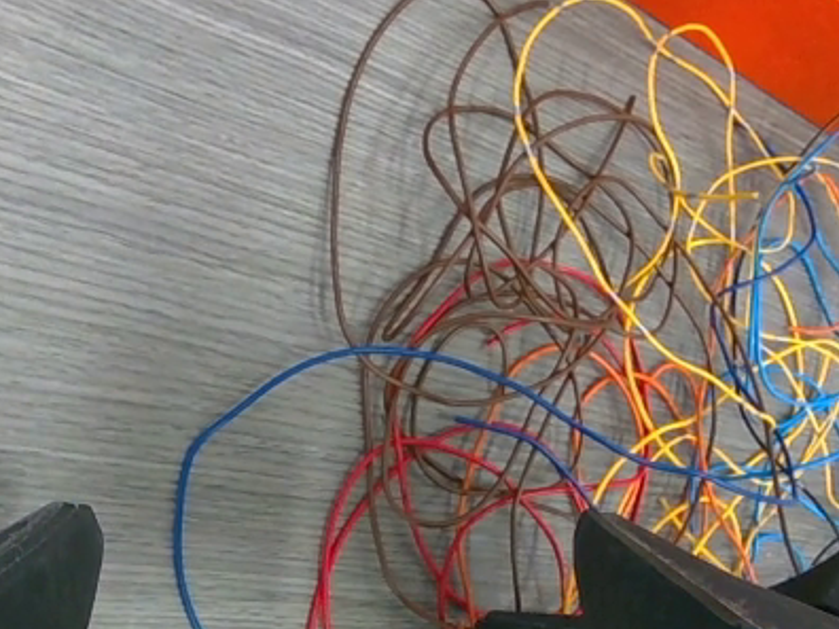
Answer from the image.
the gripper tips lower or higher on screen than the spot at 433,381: lower
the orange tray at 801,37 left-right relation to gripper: right
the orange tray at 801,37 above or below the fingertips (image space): above
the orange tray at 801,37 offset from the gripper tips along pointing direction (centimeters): 21
